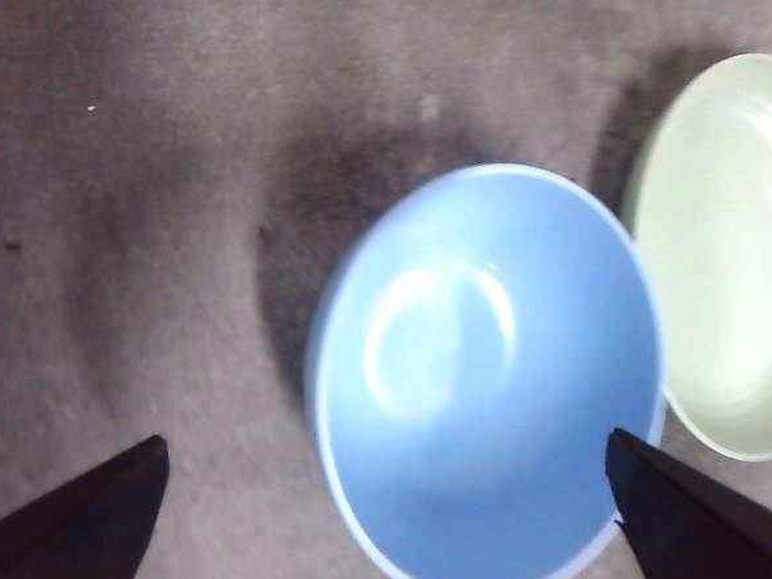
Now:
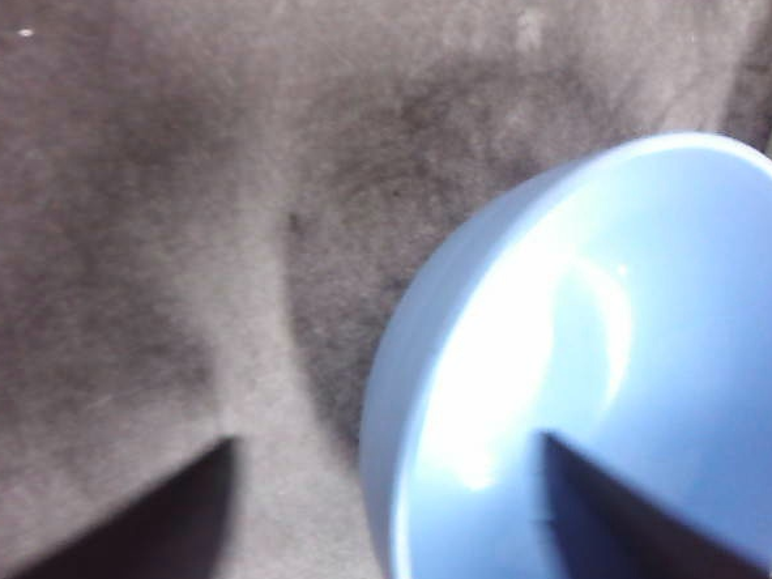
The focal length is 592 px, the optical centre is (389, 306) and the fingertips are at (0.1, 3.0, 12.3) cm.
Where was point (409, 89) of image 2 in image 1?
[343, 147]
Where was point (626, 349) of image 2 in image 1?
[516, 336]
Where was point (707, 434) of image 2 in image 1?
[575, 395]
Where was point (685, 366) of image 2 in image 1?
[557, 345]
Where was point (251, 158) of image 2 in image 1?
[232, 189]
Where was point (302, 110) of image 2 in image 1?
[268, 159]
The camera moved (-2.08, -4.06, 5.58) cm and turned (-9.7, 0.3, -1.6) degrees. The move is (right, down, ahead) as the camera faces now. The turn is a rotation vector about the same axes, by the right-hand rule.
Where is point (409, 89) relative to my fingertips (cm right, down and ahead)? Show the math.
Match in image 1: (343, 147)
Lens distortion: small
Corrected for the turn = (343, 147) rotated by (9.7, -0.3, 1.6) degrees = (343, 32)
Shift in x = 343 - 409 = -66 px
Pixels from centre = 343 - 389 = -46 px
Depth = (focal length × move right - pixels from centre × move ahead) / shift = (592 × (-2.08) - (-46) × 5.58) / (-66) = (-1231.36 - (-256.68)) / (-66) = -974.68 / (-66) = 14.8 cm
Right of the camera = (x - centre x) × depth / focal length = (409 - 389) × 14.8 / 592 = 0.5 cm
Down from the camera = (y - centre y) × depth / focal length = (89 - 306) × 14.8 / 592 = -5.4 cm
From the fingertips = (right, down, depth) - fingertips = (0.5, -5.4, 14.8) - (0.1, 3.0, 12.3) = (0.4, -8.4, 2.5) cm
Between the fingers? no
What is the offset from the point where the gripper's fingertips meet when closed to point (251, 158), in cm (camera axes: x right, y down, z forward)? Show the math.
Match in image 1: (232, 189)
Lens distortion: small
Corrected for the turn = (232, 189) rotated by (9.7, -0.3, 1.6) degrees = (226, 75)
Shift in y = 75 - 158 = -83 px
Pixels from centre = 75 - 306 = -231 px
Depth = (focal length × move down - pixels from centre × move ahead) / shift = (592 × (-4.06) - (-231) × 5.58) / (-83) = (-2403.52 - (-1288.98)) / (-83) = -1114.54 / (-83) = 13.4 cm
Right of the camera = (x - centre x) × depth / focal length = (251 - 389) × 13.4 / 592 = -3.1 cm
Down from the camera = (y - centre y) × depth / focal length = (158 - 306) × 13.4 / 592 = -3.4 cm
From the fingertips = (right, down, depth) - fingertips = (-3.1, -3.4, 13.4) - (0.1, 3.0, 12.3) = (-3.2, -6.4, 1.1) cm
Between the fingers? no
